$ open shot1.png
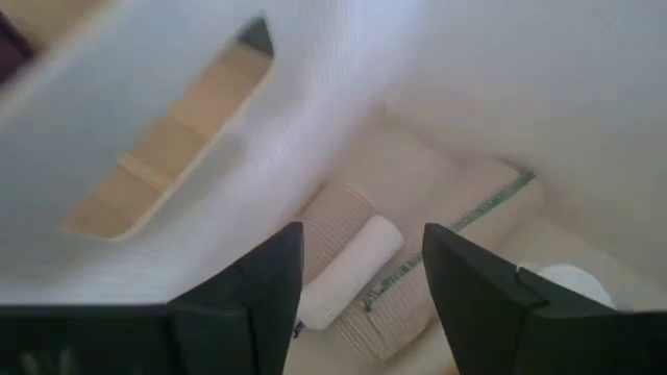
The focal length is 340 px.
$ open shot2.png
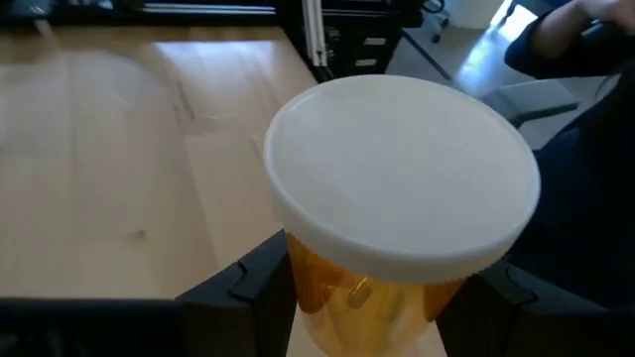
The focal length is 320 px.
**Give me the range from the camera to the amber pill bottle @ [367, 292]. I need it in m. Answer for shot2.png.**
0.062m.

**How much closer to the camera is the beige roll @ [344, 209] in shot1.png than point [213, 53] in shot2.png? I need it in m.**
0.182m.

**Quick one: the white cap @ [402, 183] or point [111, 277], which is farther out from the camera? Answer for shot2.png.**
Point [111, 277].

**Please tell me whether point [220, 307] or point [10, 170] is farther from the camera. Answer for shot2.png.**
Point [10, 170].

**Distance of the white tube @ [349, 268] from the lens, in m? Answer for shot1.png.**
0.215m.

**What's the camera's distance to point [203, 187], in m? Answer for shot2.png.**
0.296m.

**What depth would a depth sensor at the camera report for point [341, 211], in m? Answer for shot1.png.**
0.236m.

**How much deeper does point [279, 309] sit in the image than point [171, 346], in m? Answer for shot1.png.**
0.041m.

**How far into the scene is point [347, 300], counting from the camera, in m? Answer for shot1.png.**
0.213m.

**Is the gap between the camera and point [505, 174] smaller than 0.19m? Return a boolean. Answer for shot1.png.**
False

